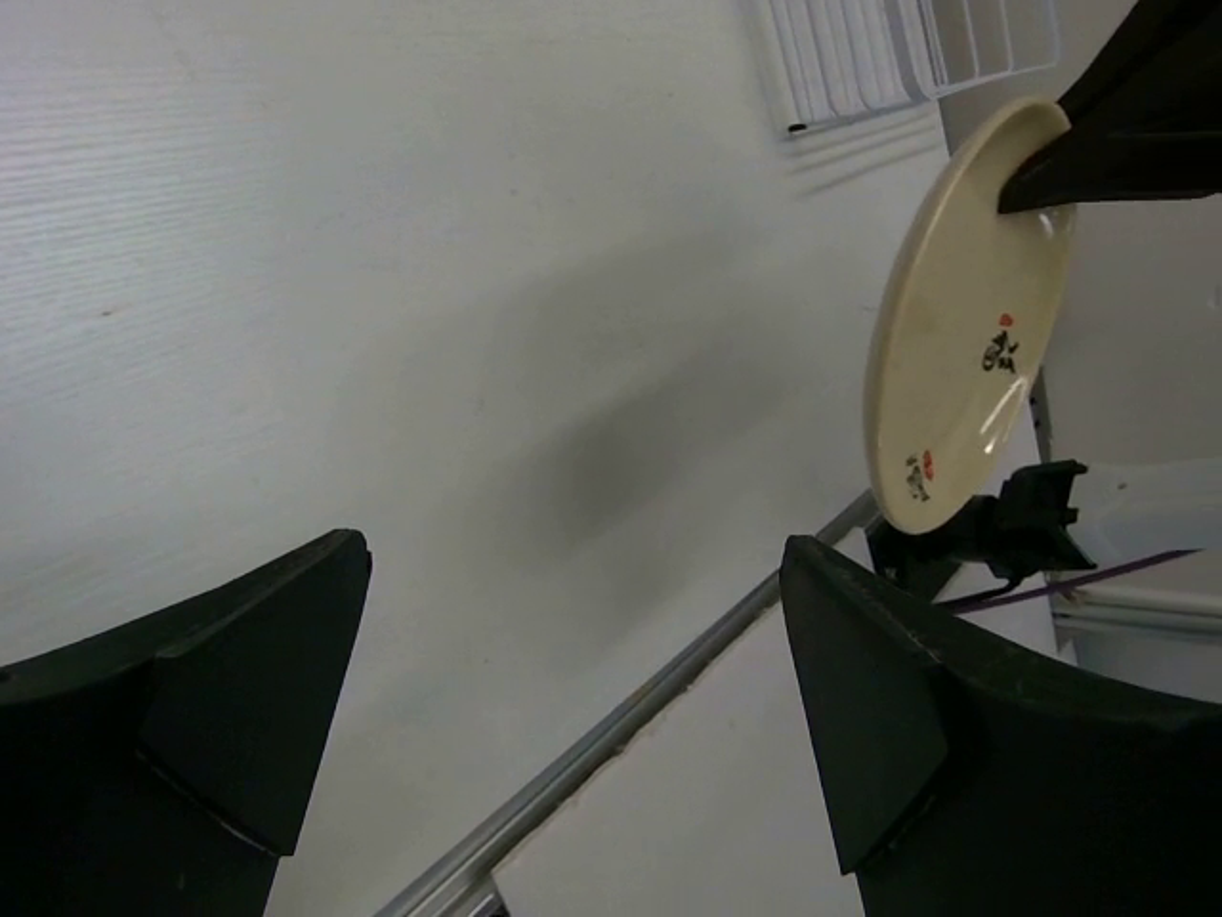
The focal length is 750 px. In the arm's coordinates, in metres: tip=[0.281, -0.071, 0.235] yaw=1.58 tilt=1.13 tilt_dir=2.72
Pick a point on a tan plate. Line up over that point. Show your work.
Tan plate: at (978, 276)
Spot straight below the gripper: (241, 534)
Gap right in the picture ≈ 0.193 m
Gap up in the picture ≈ 0.098 m
Picture right, in the arm's axes = (cos(yaw), sin(yaw)) = (cos(1.58), sin(1.58)) = (-0.009, 1.000)
Picture up, in the arm's axes = (-sin(yaw), cos(yaw)) = (-1.000, -0.009)
Move = gap right × picture right + gap up × picture up = 0.193 × (-0.009, 1.000) + 0.098 × (-1.000, -0.009) = (-0.100, 0.192) m
Target = tip + move = (0.281, -0.071) + (-0.100, 0.192) = (0.181, 0.121) m
Length of the move = √((-0.100)² + 0.192²) = 0.216 m
Lined up before the move (within 0.02 m)? 0.216 ≥ 0.02, so no
